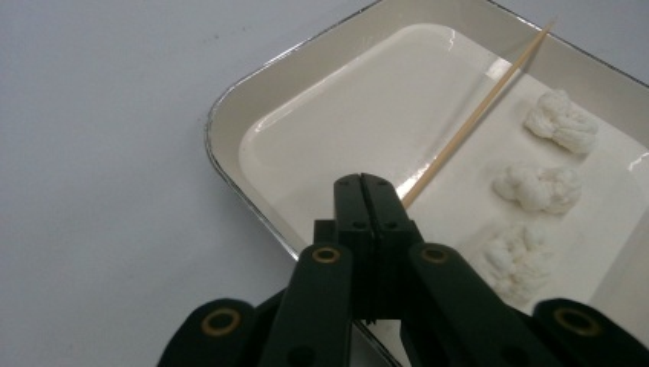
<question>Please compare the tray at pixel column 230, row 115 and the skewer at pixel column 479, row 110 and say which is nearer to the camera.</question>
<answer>The tray.</answer>
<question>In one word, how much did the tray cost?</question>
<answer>Unknown</answer>
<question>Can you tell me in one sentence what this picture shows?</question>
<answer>A black gripper is held over a cream-coloured tray with a dark rim, which holds a thin pointed stick and three crumpled white clumps, on a pale surface.</answer>
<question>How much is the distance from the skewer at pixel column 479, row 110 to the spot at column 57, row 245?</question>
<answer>Approximately 172 mm.</answer>
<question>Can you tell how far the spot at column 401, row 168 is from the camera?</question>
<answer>Approximately 131 mm.</answer>
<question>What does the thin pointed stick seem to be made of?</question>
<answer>It seems to be made of wood or bamboo.</answer>
